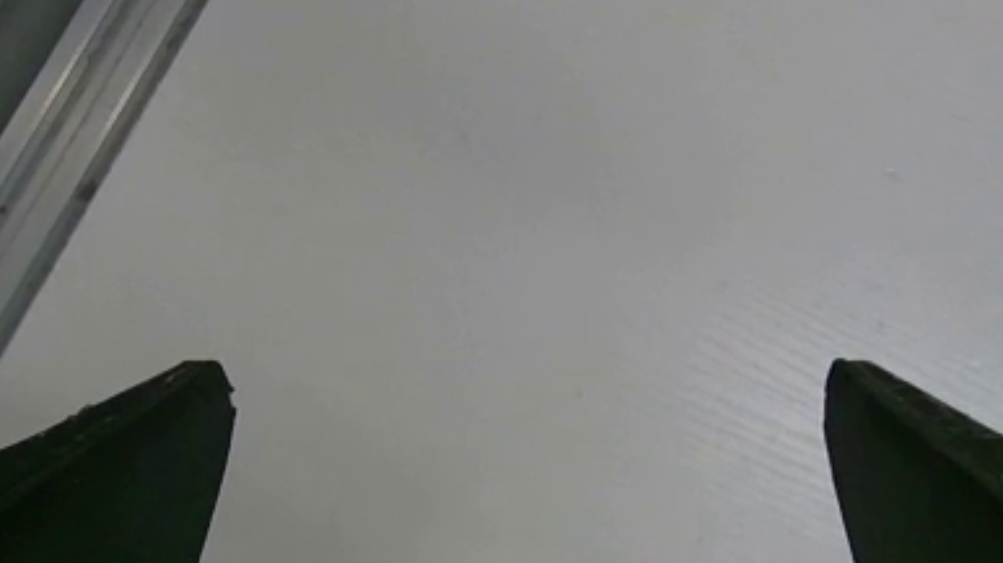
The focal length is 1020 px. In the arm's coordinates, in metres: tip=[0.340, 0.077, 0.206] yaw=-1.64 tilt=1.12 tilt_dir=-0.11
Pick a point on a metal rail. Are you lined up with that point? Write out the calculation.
Metal rail: at (112, 76)
Spot straight below the gripper: (497, 453)
Gap right in the picture ≈ -0.144 m
Gap up in the picture ≈ 0.138 m
Picture right, in the arm's axes = (cos(yaw), sin(yaw)) = (cos(-1.64), sin(-1.64)) = (-0.069, -0.998)
Picture up, in the arm's axes = (-sin(yaw), cos(yaw)) = (0.998, -0.069)
Move = gap right × picture right + gap up × picture up = -0.144 × (-0.069, -0.998) + 0.138 × (0.998, -0.069) = (0.148, 0.134) m
New position = tip + move = (0.340, 0.077) + (0.148, 0.134) = (0.488, 0.211) m
Distance to move = √(0.148² + 0.134²) = 0.200 m
Lined up (within 0.02 m)? 0.200 ≥ 0.02, so no
